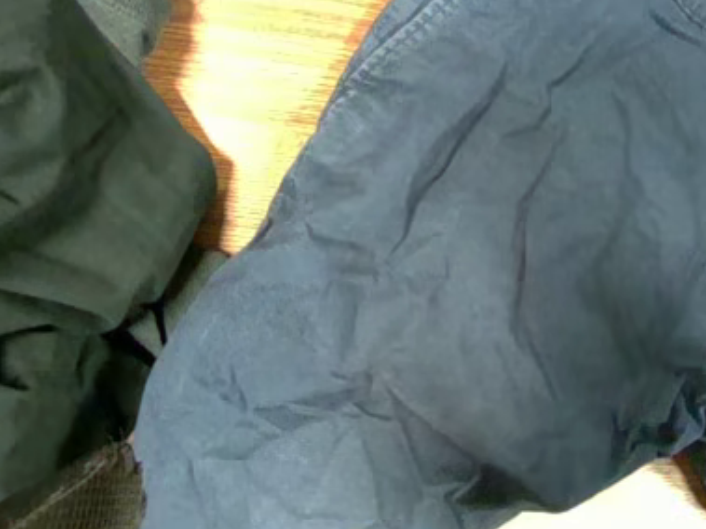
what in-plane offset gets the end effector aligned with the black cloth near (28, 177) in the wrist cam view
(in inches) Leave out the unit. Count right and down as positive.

[-5.6, -0.2]

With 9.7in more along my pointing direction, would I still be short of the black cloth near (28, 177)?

No.

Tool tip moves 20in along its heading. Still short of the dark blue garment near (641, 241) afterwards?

No.

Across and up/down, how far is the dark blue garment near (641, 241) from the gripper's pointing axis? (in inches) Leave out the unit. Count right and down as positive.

[4.4, 2.4]

